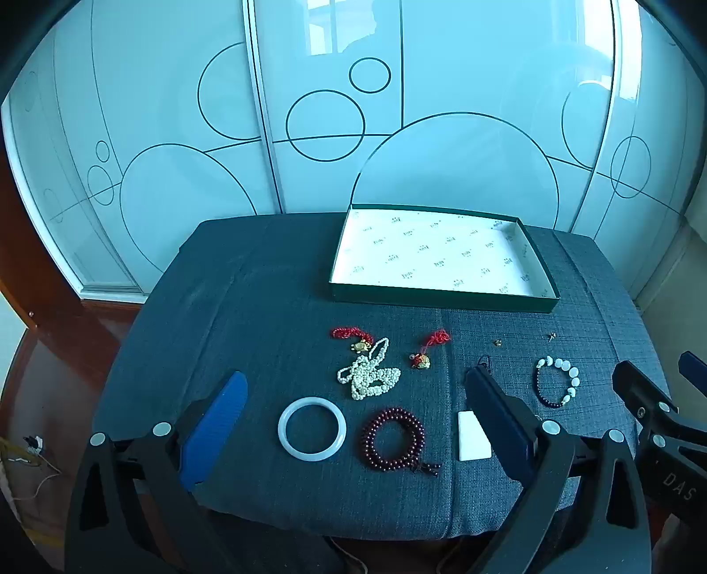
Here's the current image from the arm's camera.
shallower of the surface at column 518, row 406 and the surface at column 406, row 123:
the surface at column 518, row 406
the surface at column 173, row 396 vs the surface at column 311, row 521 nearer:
the surface at column 311, row 521
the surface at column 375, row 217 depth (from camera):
488 millimetres
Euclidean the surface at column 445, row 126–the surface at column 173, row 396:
612 millimetres
